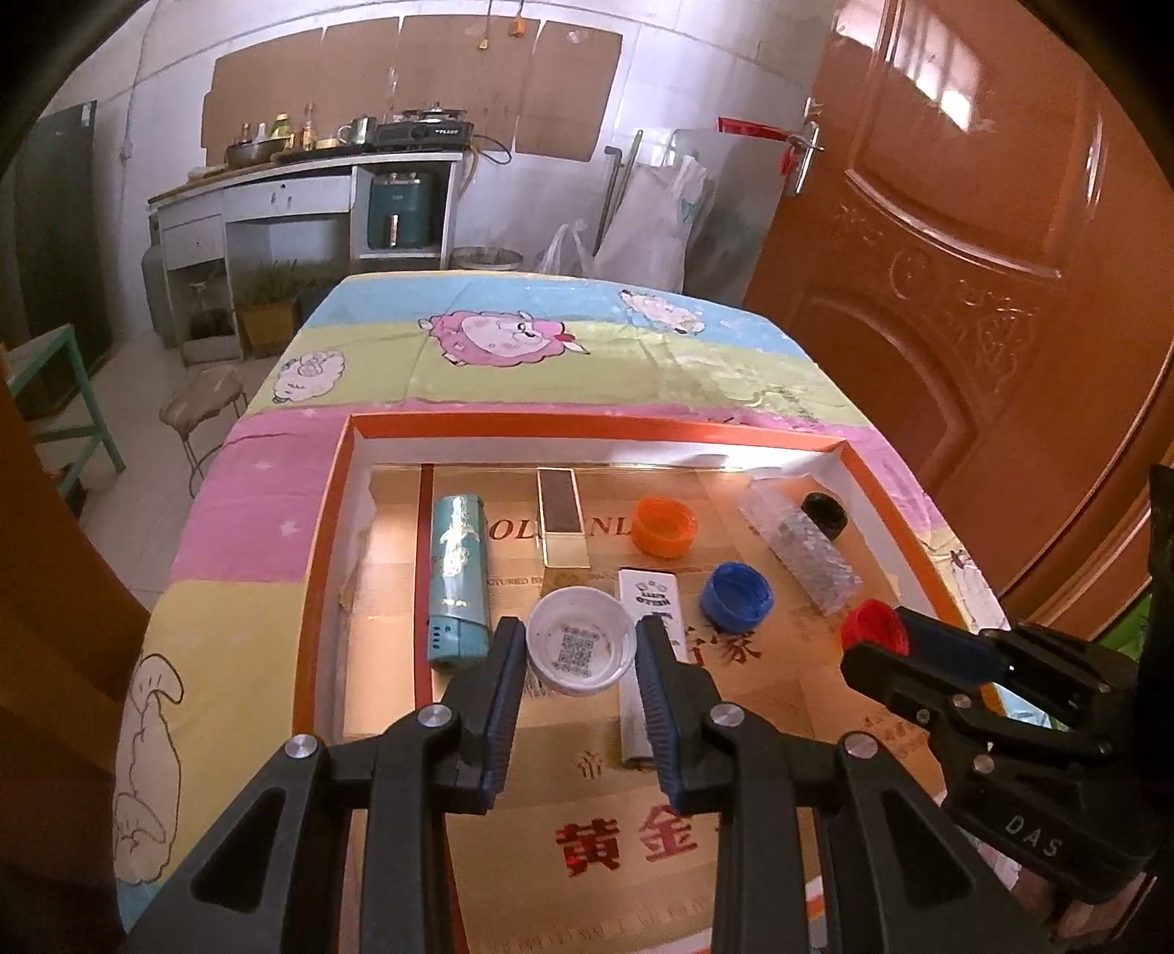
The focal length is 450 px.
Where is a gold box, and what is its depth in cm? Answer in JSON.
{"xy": [562, 525], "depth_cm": 18.1}
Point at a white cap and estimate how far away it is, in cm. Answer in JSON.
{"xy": [580, 650], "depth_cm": 12.2}
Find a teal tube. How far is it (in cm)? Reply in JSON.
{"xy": [459, 573], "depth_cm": 16.1}
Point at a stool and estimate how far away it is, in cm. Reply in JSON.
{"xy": [206, 404], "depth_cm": 74.9}
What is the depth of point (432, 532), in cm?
17.9
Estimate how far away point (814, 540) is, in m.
0.202
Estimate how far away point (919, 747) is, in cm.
15.3
